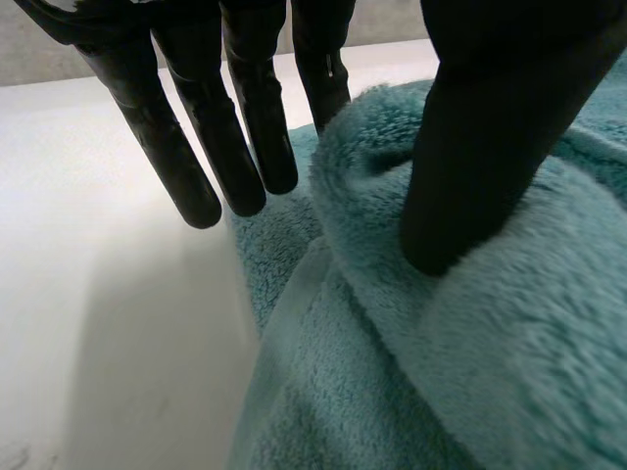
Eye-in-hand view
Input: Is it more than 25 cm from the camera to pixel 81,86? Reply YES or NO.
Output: YES
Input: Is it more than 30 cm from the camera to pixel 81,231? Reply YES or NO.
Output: NO
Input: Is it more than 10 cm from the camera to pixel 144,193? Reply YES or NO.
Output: YES
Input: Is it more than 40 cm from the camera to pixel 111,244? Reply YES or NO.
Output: NO
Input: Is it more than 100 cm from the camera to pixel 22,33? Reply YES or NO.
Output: NO
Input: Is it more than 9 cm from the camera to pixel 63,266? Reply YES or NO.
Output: YES
